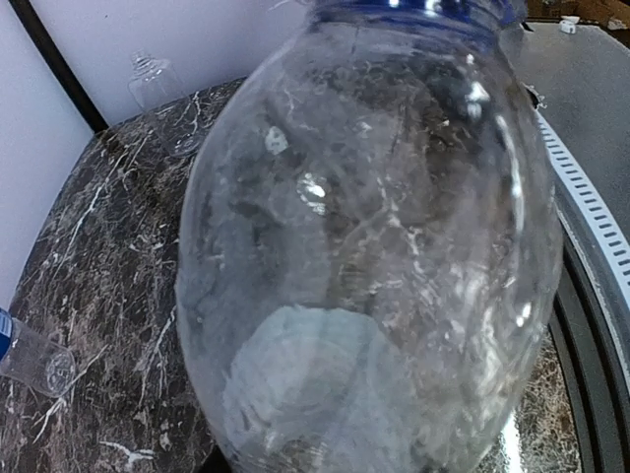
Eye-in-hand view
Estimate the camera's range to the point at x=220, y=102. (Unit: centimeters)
55.3 cm.
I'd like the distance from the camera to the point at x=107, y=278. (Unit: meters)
0.369 m.
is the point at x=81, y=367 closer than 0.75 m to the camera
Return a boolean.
True
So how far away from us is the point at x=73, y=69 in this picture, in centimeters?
59.9 cm.
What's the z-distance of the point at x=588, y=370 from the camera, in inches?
7.3 in.
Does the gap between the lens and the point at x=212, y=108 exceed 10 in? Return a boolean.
True
